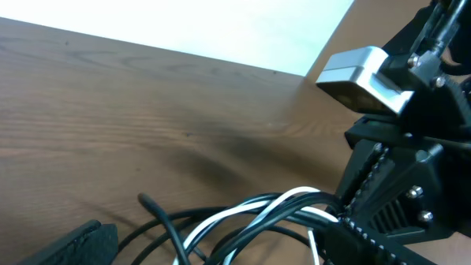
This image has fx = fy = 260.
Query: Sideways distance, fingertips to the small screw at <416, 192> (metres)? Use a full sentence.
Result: The lateral move that lines the hand up with the small screw at <416, 192> is 0.114 meters right.
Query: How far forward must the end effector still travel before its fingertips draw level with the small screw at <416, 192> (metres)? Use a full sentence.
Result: Only counting the approach direction, the small screw at <416, 192> is forward of the fingertip plane by 0.049 meters.
